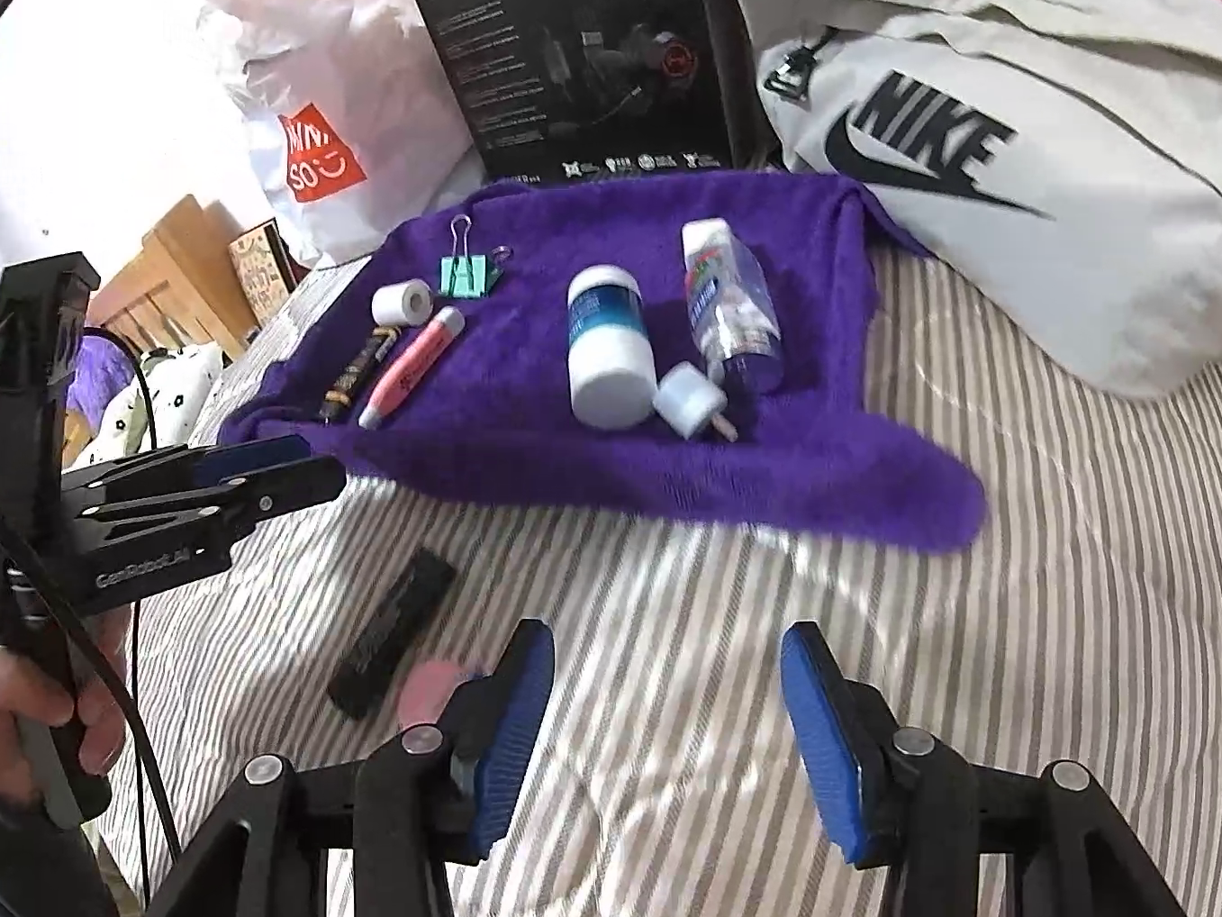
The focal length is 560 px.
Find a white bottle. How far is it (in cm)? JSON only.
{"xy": [612, 366], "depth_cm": 20.9}
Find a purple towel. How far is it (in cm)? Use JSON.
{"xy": [798, 455], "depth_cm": 17.0}
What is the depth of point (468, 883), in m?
0.15
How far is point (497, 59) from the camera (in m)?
0.30
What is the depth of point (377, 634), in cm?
19.8
